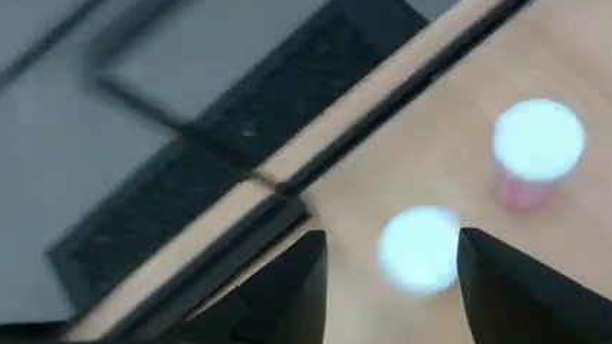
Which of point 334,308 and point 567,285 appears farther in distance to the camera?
point 334,308

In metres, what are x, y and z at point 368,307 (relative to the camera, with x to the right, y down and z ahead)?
(0.033, 0.071, 0.246)

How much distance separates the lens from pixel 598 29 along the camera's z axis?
19.9 centimetres

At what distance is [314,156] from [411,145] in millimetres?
52

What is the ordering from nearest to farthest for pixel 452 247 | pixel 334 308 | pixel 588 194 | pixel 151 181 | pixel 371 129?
pixel 452 247 < pixel 588 194 < pixel 371 129 < pixel 334 308 < pixel 151 181

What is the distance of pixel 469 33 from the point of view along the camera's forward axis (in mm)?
239

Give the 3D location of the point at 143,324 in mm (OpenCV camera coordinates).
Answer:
(-90, 86, 272)

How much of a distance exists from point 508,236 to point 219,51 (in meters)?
1.339

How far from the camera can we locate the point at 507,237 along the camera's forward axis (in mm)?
190

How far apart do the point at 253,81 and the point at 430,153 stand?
0.456 meters

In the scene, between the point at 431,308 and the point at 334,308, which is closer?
the point at 431,308

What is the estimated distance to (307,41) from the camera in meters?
0.620

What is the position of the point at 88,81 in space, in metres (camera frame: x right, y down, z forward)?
(-0.694, -0.291, 1.568)

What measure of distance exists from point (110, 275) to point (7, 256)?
1081 mm

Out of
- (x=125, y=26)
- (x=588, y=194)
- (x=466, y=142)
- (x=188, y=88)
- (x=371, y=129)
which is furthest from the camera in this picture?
(x=125, y=26)

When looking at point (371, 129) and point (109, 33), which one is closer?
point (371, 129)

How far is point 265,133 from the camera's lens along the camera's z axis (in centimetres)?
60.7

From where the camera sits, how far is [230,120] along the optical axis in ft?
2.068

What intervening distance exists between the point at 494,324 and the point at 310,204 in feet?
0.477

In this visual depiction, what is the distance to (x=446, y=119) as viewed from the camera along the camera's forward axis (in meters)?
0.212

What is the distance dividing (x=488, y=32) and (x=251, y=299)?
203mm

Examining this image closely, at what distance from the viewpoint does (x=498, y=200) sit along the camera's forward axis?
0.640 feet

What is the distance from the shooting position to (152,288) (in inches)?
10.86
